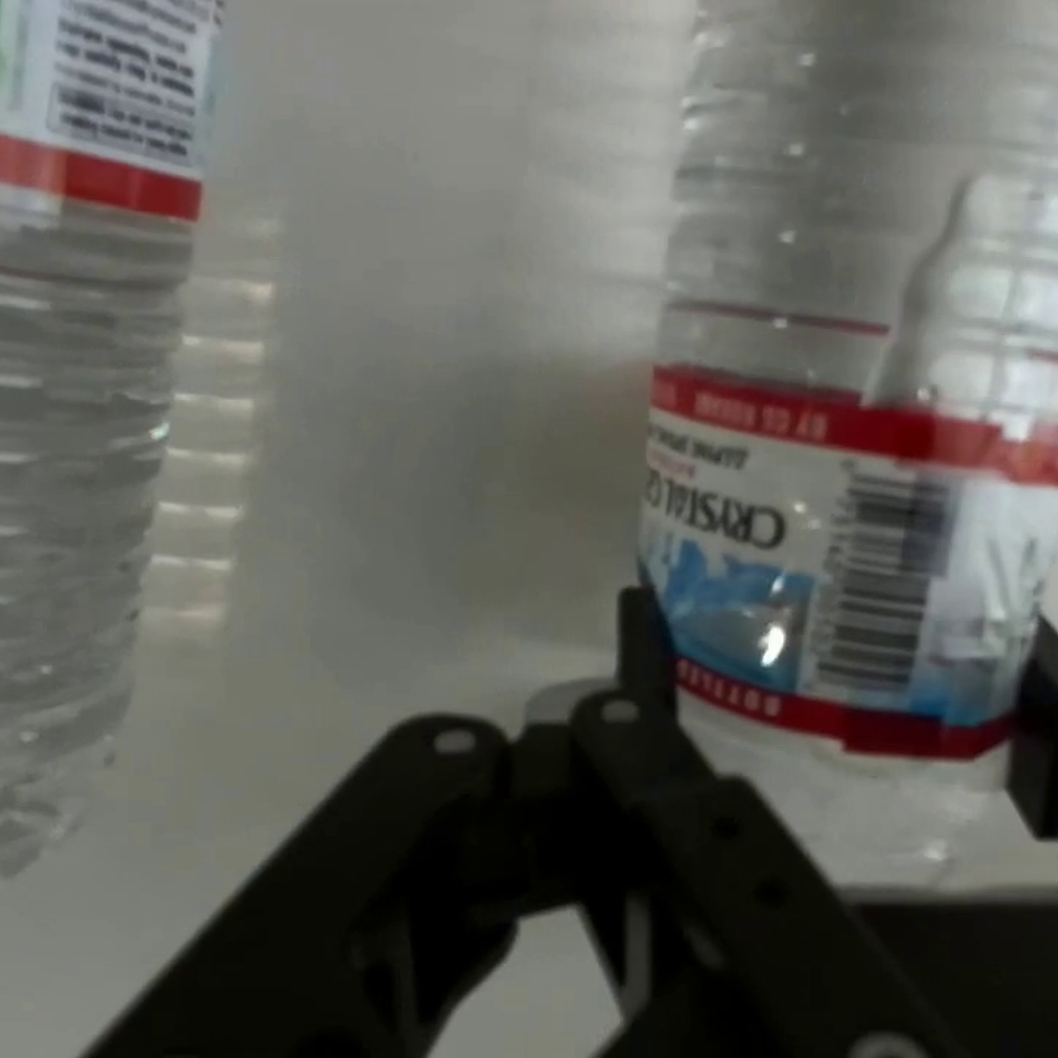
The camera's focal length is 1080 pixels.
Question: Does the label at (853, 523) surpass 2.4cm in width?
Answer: Yes.

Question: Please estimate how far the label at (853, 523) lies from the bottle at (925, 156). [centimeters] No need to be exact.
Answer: 4cm.

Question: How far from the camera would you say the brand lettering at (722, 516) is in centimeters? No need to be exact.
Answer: 14cm.

